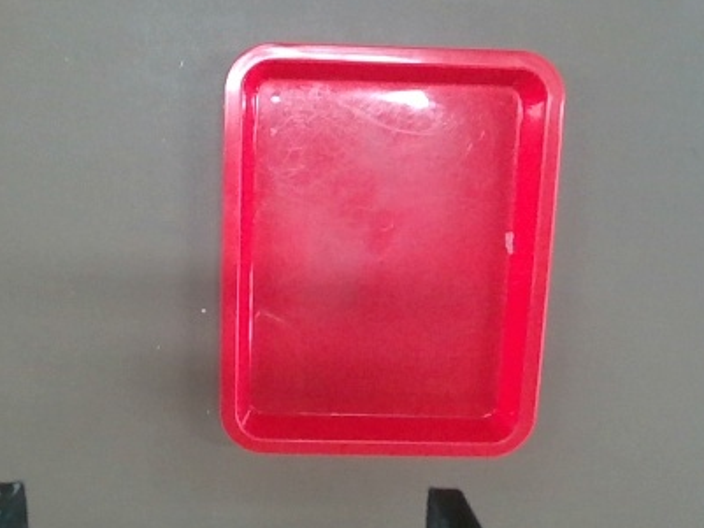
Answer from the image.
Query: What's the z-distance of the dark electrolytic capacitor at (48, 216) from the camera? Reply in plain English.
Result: The camera can't see the dark electrolytic capacitor from here.
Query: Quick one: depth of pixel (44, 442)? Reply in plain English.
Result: Estimated at 0.573m.
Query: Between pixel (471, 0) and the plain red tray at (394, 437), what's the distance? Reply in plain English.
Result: Looks like 0.364m.
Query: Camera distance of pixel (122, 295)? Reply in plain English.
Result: Maybe 0.559m.
